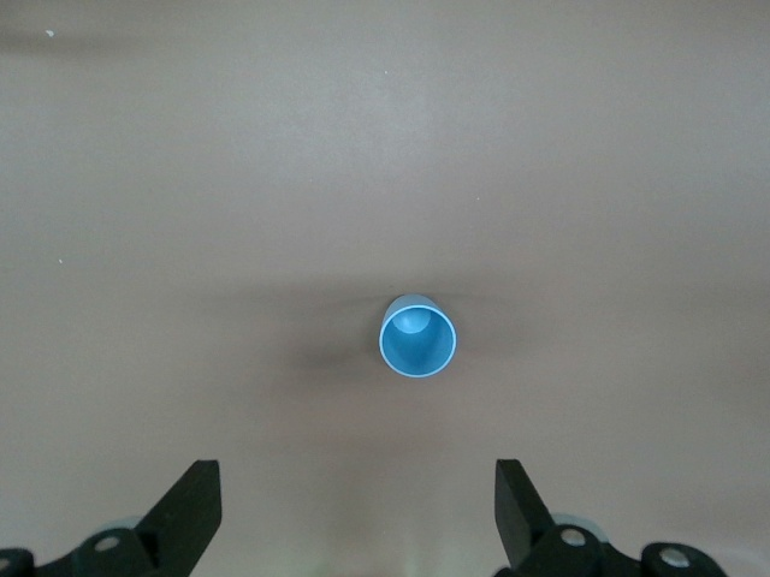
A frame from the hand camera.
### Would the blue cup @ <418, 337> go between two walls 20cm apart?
Yes.

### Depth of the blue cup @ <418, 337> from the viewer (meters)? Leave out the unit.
0.571

